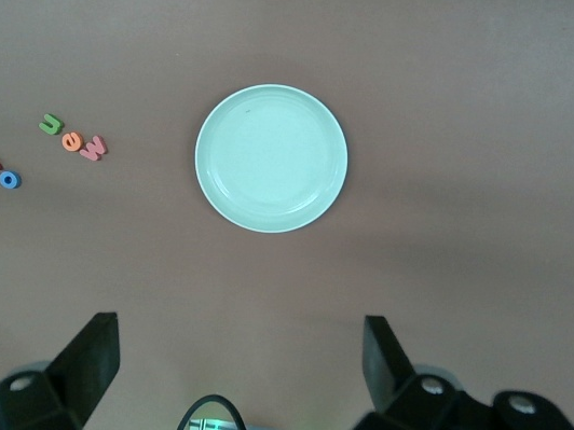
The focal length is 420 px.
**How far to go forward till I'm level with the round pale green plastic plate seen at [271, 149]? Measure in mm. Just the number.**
406

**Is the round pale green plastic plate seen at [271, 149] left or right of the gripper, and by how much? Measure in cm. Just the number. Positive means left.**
-1.3

